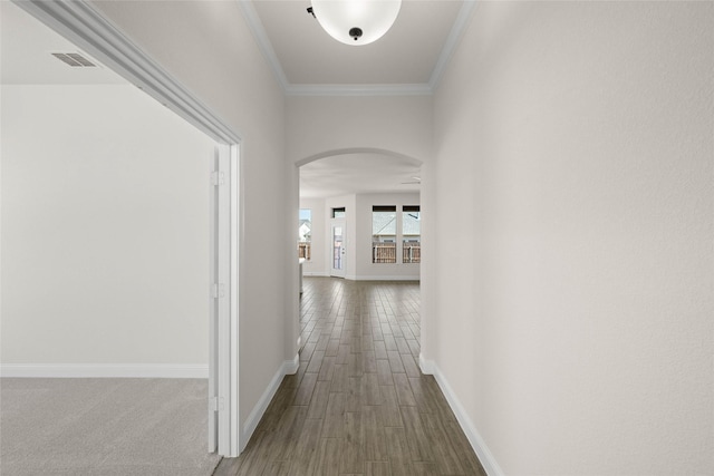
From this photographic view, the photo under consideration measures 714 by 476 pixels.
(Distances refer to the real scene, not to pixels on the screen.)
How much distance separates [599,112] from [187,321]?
3.61m

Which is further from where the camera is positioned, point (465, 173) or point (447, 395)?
point (447, 395)

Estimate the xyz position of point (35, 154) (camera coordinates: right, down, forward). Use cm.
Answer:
(-324, -84, 316)

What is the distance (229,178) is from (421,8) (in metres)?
1.83

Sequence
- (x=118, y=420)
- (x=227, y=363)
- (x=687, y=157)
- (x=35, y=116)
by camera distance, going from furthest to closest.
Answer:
1. (x=35, y=116)
2. (x=118, y=420)
3. (x=227, y=363)
4. (x=687, y=157)

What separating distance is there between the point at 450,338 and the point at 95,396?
3206mm

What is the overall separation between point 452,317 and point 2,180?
4.54 metres

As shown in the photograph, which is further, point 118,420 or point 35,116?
point 35,116

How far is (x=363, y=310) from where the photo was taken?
6312mm

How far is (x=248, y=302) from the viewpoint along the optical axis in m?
2.26

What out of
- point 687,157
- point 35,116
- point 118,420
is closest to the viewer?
point 687,157

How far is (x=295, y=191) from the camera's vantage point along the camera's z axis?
3.47 meters

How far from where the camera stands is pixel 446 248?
287 cm

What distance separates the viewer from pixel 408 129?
3.40 m

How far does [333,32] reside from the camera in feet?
4.95

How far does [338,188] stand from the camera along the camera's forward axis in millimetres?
9977

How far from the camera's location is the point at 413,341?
434 centimetres

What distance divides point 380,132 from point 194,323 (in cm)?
282

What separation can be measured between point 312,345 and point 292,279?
1.30 meters

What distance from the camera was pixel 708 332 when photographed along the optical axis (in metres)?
0.73

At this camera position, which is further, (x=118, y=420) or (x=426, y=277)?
(x=426, y=277)

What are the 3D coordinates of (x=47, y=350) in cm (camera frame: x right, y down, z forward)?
(-314, 114, 318)

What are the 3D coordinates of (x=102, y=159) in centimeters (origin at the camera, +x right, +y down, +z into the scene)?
(-260, -80, 320)
